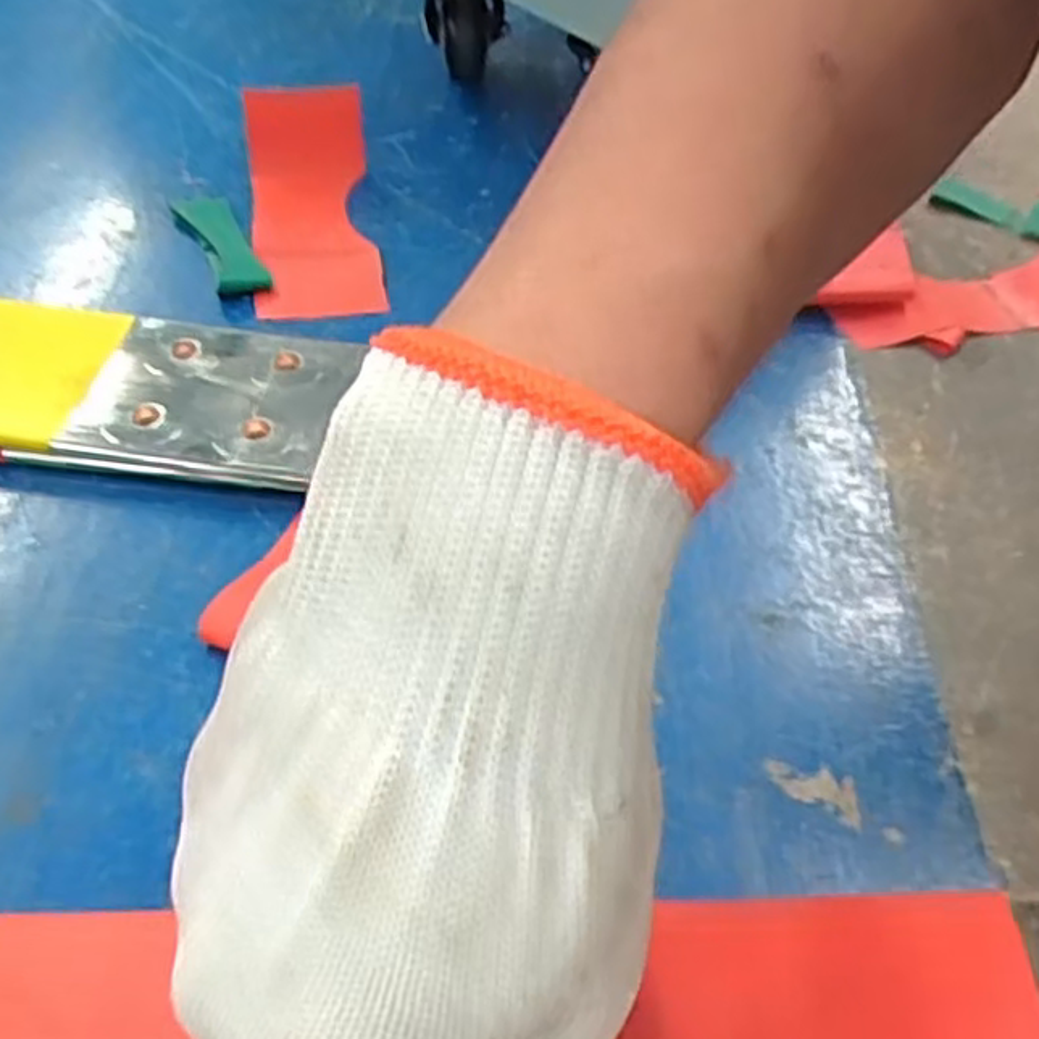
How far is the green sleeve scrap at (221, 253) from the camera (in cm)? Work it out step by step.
Edge pixels: (196, 198), (251, 295)
Physical span ~ 6.3 cm
Apparent span = sqrt((251 - 196)**2 + (295 - 198)**2) = 112 px
Focal length ~ 1060 px
Distance = focal length * physical span / apparent span = 1060 * 6.3 / 112 = 59.6 cm
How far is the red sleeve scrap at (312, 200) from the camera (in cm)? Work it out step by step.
Edge pixels: (309, 87), (322, 318)
Physical span ~ 13.6 cm
Apparent span = sqrt((322 - 309)**2 + (318 - 87)**2) = 231 px
Distance = focal length * physical span / apparent span = 1060 * 13.6 / 231 = 62.4 cm
